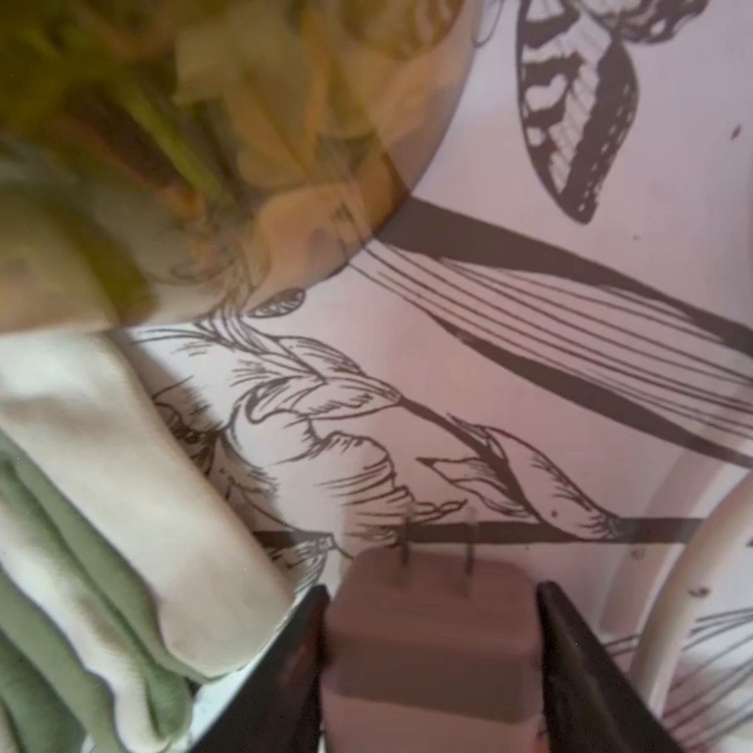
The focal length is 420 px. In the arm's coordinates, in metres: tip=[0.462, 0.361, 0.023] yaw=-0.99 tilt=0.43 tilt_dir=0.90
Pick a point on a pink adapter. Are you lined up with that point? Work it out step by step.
Pink adapter: pixel (428, 641)
Spot straight below the gripper: (435, 610)
Gap right in the image ≈ 0.001 m
Gap up in the image ≈ 0.005 m (measured parallel to the ground, though from here the point appears below the landing spot)
Image right, in the arm's axes = (cos(yaw), sin(yaw)) = (cos(-0.99), sin(-0.99)) = (0.549, -0.836)
Image up, in the arm's axes = (-sin(yaw), cos(yaw)) = (0.836, 0.549)
Move = gap right · image right + gap up · image up = 0.001 · (0.549, -0.836) + 0.005 · (0.836, 0.549) = (0.005, 0.002) m
Target = tip + move = (0.462, 0.361) + (0.005, 0.002) = (0.467, 0.363) m
Distance to move = √(0.005² + 0.002²) = 0.005 m
Lined up (within 0.02 m)? 0.005 < 0.02, so yes
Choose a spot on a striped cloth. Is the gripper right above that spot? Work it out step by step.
Striped cloth: pixel (36, 496)
Spot straight below the gripper: (435, 610)
Gap right in the image ≈ -0.093 m
Gap up in the image ≈ 0.022 m
Image right, in the arm's axes = (cos(yaw), sin(yaw)) = (cos(-0.99), sin(-0.99)) = (0.549, -0.836)
Image up, in the arm's axes = (-sin(yaw), cos(yaw)) = (0.836, 0.549)
Move = gap right · image right + gap up · image up = -0.093 · (0.549, -0.836) + 0.022 · (0.836, 0.549) = (-0.033, 0.090) m
Target = tip + move = (0.462, 0.361) + (-0.033, 0.090) = (0.429, 0.451) m
Distance to move = √((-0.033)² + 0.090²) = 0.096 m
Lined up (within 0.02 m)? 0.096 ≥ 0.02, so no
